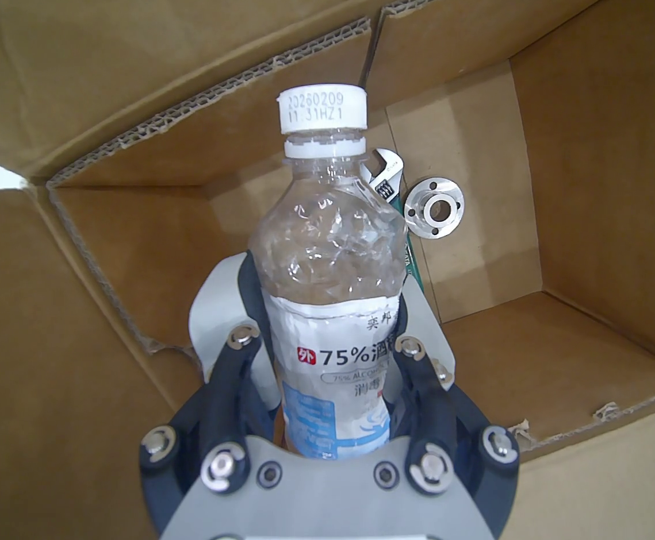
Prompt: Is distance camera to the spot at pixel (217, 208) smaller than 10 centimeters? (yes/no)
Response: No.

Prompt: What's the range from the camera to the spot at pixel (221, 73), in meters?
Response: That's 0.113 meters.

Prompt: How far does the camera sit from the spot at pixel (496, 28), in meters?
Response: 0.150 meters or so.

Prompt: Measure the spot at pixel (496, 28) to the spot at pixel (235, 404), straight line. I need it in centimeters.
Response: It comes to 22.7 centimeters.

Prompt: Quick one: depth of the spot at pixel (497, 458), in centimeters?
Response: About 6.3 centimeters.

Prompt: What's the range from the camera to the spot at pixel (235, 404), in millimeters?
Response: The camera is 71 millimeters from the spot at pixel (235, 404).

